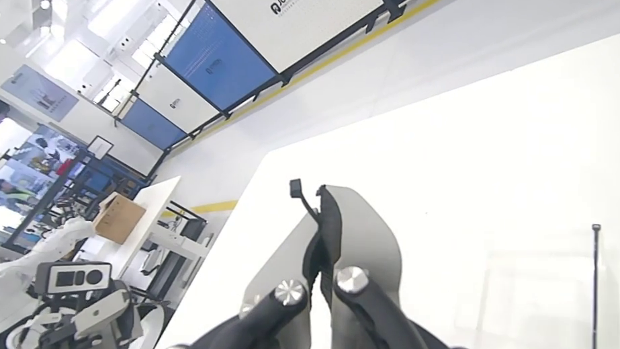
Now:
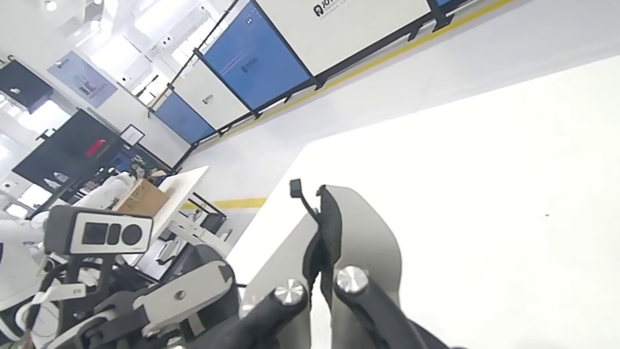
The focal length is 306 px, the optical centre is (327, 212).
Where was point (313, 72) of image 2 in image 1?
[278, 69]
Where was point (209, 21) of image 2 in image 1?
[168, 19]
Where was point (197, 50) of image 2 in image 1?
[158, 54]
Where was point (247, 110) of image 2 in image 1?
[216, 111]
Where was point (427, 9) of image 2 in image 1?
[380, 1]
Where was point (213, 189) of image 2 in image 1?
[190, 195]
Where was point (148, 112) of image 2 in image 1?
[114, 121]
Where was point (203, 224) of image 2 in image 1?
[183, 232]
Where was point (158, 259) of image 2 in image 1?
[143, 270]
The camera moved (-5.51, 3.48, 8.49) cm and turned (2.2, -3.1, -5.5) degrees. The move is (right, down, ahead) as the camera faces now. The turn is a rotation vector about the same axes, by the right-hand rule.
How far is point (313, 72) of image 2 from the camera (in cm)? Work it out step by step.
In image 1: (278, 69)
Lens distortion: small
With the camera's turn undone = (278, 69) rotated by (-2.2, 3.1, 5.5) degrees = (309, 81)
Parallax in y = 81 - 72 = 9 px, too small to triangulate
Estimated depth: about 301.7 cm
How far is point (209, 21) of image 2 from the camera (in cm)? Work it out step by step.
In image 1: (168, 19)
Lens distortion: small
With the camera's turn undone = (168, 19) rotated by (-2.2, 3.1, 5.5) degrees = (209, 27)
Parallax in y = 27 - 21 = 6 px, too small to triangulate
Estimated depth: about 455.0 cm
